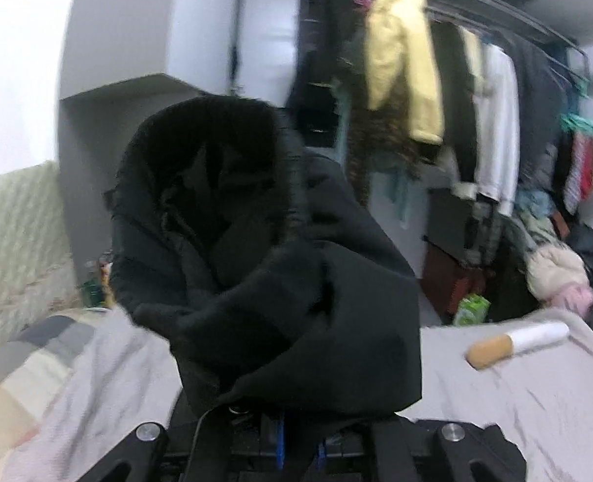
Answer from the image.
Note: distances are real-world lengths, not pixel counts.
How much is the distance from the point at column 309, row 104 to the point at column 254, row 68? 57.3 centimetres.
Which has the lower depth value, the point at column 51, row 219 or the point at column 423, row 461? The point at column 423, row 461.
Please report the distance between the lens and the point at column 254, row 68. 172.4 centimetres.
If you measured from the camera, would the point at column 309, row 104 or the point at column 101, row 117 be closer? The point at column 101, row 117.
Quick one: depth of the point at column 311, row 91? 145.3 centimetres.
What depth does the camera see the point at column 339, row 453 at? 6.5 centimetres.
